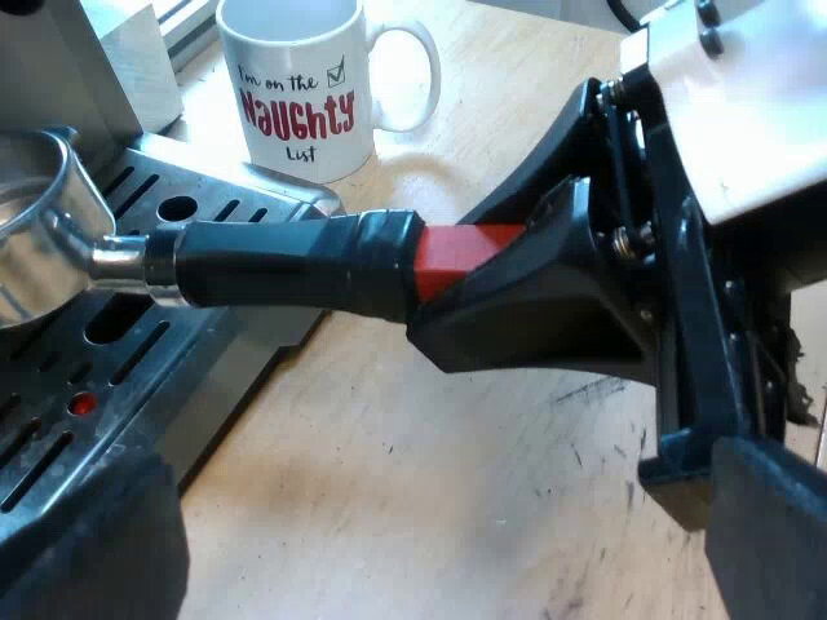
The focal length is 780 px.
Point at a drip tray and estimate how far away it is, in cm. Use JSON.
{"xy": [116, 373], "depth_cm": 32.1}
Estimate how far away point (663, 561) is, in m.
0.325
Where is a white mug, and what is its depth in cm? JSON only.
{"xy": [293, 52], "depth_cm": 41.5}
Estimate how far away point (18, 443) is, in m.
0.302
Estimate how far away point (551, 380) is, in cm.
38.5
